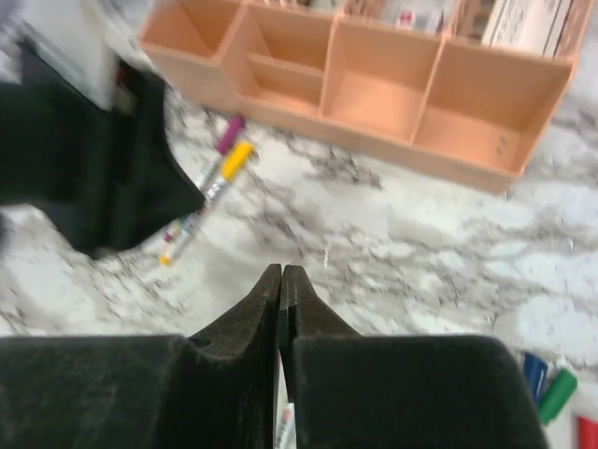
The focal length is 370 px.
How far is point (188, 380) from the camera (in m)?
0.03
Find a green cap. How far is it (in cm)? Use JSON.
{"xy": [563, 387], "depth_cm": 25.5}
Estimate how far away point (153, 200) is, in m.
0.21
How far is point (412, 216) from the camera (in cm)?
31.5
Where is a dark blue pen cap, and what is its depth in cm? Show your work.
Pixel: (534, 367)
Edge pixels: (535, 355), (535, 401)
Size in pixels = 401 - 355 = 46 px
Actual size ≈ 3.1 cm
Distance = focal length · actual size / size in pixels = 370 · 3.1 / 46 = 24.9 cm
